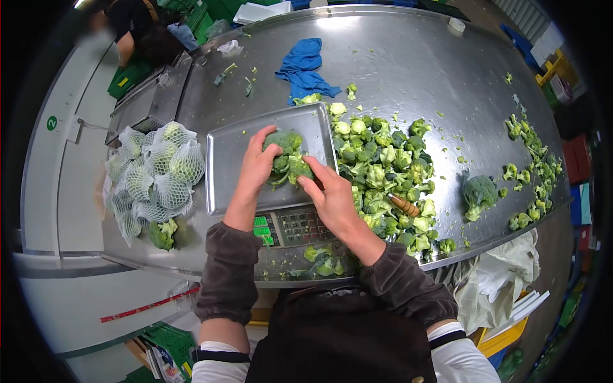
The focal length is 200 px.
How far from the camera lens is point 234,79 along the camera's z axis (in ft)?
2.139

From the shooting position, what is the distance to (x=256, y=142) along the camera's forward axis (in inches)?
13.26

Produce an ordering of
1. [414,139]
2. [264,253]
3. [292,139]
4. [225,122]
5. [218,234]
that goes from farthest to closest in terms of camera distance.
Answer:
1. [225,122]
2. [264,253]
3. [414,139]
4. [292,139]
5. [218,234]

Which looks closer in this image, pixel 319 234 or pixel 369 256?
pixel 369 256

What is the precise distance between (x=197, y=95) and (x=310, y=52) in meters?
0.511

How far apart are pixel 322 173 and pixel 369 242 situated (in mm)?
137

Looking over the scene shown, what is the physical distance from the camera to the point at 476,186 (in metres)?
0.377

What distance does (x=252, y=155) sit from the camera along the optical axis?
1.046ft

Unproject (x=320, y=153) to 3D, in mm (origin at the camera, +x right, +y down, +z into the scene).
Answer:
(32, -88, 441)

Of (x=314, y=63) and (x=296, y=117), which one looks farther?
(x=314, y=63)

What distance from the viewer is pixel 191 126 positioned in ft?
2.124

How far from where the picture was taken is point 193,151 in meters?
0.520

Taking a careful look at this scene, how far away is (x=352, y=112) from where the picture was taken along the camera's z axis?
0.550 m

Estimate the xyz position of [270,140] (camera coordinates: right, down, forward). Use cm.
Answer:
(-6.8, -9.7, 35.9)

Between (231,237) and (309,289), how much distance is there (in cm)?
26.6

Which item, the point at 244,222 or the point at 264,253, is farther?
the point at 264,253

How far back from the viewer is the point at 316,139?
0.449m

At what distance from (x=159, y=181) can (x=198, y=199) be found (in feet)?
0.510

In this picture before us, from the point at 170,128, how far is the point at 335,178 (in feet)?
1.981

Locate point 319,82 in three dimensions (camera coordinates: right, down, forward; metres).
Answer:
(0.041, -0.351, 0.561)

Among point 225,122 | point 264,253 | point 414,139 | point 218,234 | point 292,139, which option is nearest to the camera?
point 218,234

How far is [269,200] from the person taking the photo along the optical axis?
0.449m

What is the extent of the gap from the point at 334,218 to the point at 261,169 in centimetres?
14.1
